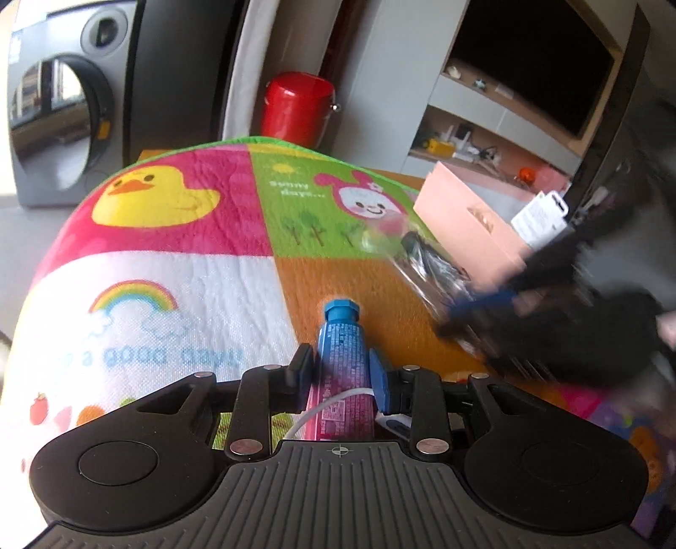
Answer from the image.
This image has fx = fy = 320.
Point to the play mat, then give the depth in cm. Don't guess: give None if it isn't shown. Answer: (x=169, y=275), 18.0 centimetres
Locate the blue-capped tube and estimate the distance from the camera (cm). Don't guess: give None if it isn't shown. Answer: (x=338, y=351), 14.0 centimetres
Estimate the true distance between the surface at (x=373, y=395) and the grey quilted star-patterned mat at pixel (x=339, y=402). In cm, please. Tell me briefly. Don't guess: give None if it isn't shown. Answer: None
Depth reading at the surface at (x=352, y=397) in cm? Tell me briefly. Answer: Looking through the camera, the surface at (x=352, y=397) is about 12.1 centimetres away.
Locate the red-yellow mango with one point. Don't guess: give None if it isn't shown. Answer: None
